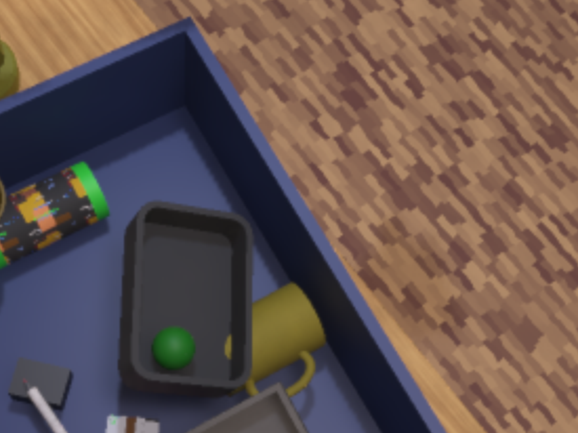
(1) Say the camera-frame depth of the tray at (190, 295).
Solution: Around 1.17 m
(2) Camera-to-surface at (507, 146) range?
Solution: Around 2.23 m
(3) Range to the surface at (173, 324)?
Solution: Around 1.15 m
